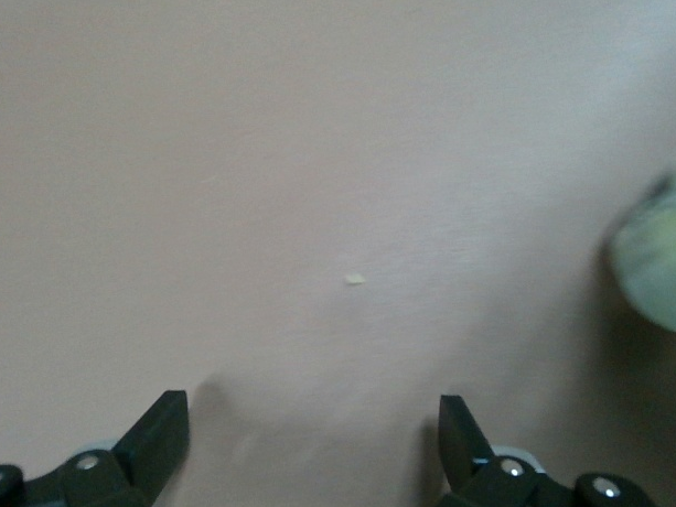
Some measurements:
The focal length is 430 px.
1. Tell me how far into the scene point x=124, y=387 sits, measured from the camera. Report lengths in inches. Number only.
6.2
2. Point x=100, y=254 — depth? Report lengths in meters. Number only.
0.178
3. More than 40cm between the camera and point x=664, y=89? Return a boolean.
False
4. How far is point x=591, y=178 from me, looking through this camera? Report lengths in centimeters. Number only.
19.7
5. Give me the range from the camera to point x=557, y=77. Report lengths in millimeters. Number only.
222
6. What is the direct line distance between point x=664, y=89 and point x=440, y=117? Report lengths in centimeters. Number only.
12.0
